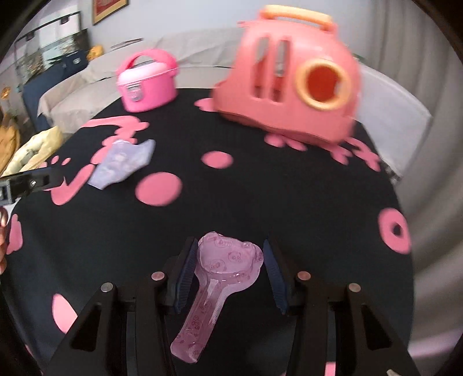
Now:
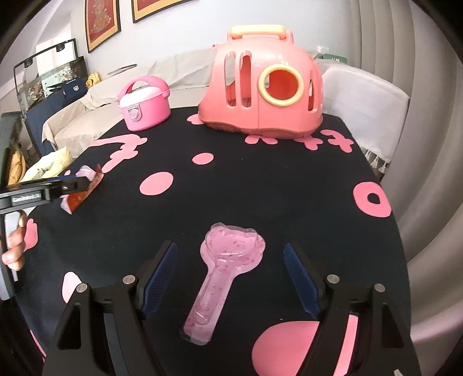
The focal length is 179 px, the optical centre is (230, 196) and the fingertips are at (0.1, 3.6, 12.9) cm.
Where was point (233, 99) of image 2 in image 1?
[259, 90]
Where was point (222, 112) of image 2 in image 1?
[244, 102]
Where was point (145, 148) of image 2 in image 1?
[146, 136]
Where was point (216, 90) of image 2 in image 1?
[239, 76]
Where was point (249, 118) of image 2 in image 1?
[277, 115]
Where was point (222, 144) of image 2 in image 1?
[239, 141]
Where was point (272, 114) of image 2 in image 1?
[304, 116]
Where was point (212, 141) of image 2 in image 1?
[226, 135]
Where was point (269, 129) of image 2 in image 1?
[298, 132]
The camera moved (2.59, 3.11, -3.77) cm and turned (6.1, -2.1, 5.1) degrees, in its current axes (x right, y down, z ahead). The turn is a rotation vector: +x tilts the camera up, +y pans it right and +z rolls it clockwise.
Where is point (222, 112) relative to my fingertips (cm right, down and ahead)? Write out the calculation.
In image 1: (244, 102)
Lens distortion: large, but it mostly cancels out here
Without the rotation = (244, 102) rotated by (-6.1, 2.1, -5.1) degrees = (243, 124)
Disparity in x = 243 - 222 = 21 px
Pixels from centre = 243 - 230 = 13 px
Depth = (focal length * move right - pixels from centre * move ahead) / disparity = (179 * 2.59 - 13 * (-3.77)) / 21 = (463.61 - (-49.01)) / 21 = 512.62 / 21 = 24.4 cm
Right of the camera: about -1.2 cm
Down from the camera: about -12.5 cm
Offset = (right, down, depth) - fingertips = (-1.2, -12.5, 24.4) - (0.1, 3.6, 12.9) = (-1.3, -16.1, 11.5) cm
If I closed now, would that point be between the fingertips? no
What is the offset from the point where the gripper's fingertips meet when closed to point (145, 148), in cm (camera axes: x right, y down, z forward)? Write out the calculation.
In image 1: (146, 136)
Lens distortion: large, but it mostly cancels out here
Without the rotation = (146, 136) rotated by (-6.1, 2.1, -5.1) degrees = (152, 164)
Disparity in y = 164 - 148 = 16 px
Pixels from centre = 164 - 196 = -32 px
Depth = (focal length * move down - pixels from centre * move ahead) / disparity = (179 * 3.11 - (-32) * (-3.77)) / 16 = (556.69 - 120.64) / 16 = 436.05 / 16 = 27.3 cm
Right of the camera: about -14.4 cm
Down from the camera: about -8.2 cm
Offset = (right, down, depth) - fingertips = (-14.4, -8.2, 27.3) - (0.1, 3.6, 12.9) = (-14.5, -11.8, 14.4) cm
If I closed now, would that point be between the fingertips? no
